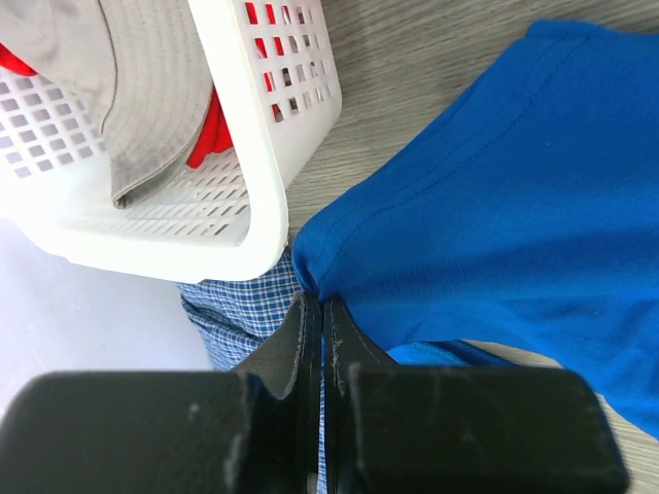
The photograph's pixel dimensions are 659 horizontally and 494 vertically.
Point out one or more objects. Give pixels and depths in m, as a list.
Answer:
- cloth (494,206): 0.169 m

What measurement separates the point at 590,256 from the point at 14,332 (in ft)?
1.195

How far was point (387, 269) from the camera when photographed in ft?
0.578

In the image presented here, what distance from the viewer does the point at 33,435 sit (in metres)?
0.031

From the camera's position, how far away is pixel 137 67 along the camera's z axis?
0.204m

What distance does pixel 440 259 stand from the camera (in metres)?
0.182

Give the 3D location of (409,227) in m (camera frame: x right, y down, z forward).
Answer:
(0.034, -0.009, 0.176)

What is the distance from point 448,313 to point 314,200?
10.8 cm

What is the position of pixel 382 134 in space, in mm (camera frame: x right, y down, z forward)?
(27, -59, 208)

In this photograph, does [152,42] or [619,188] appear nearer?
[619,188]

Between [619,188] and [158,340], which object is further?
[158,340]

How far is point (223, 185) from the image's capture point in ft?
0.691

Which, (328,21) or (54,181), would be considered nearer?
(328,21)

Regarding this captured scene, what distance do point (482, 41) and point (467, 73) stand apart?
0.52 inches

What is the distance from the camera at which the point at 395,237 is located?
6.90 inches

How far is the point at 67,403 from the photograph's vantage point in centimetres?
3.2

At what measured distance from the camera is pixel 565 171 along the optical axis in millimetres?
157

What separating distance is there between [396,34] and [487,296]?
0.413 feet
